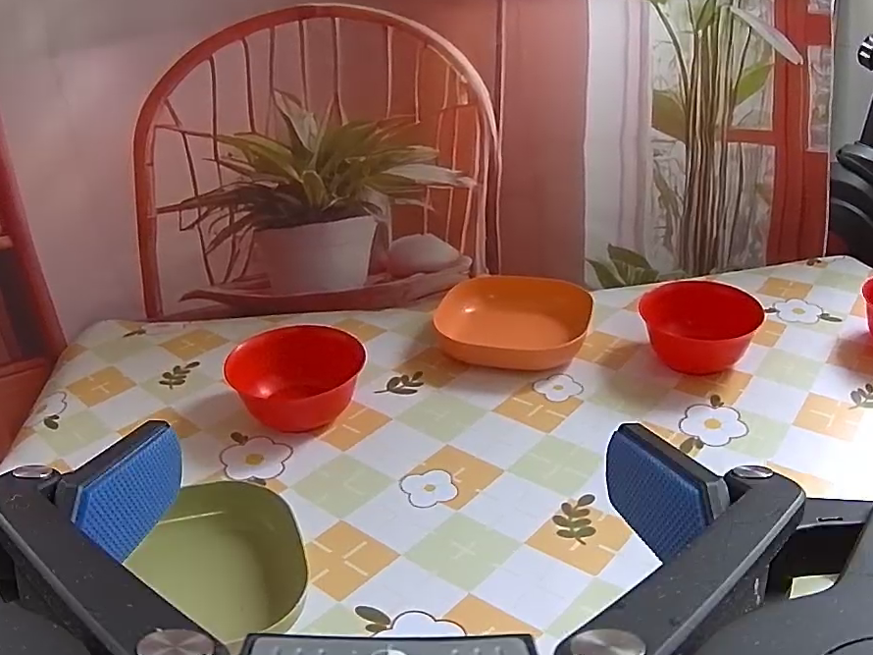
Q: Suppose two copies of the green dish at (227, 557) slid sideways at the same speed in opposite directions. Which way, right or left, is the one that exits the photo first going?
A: Left.
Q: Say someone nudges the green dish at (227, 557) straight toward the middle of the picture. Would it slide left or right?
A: Right.
